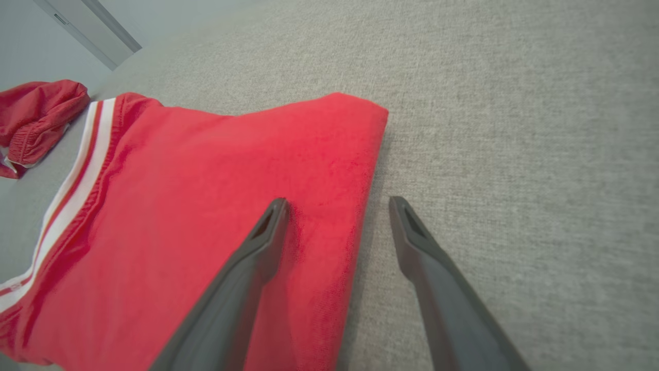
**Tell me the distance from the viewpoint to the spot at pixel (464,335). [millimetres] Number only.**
57

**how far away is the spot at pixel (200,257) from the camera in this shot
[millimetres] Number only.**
119

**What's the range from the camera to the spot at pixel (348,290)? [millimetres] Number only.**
95

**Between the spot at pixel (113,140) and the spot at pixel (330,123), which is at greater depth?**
spot at pixel (113,140)

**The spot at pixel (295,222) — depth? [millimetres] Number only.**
110

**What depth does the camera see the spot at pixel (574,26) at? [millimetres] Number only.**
118

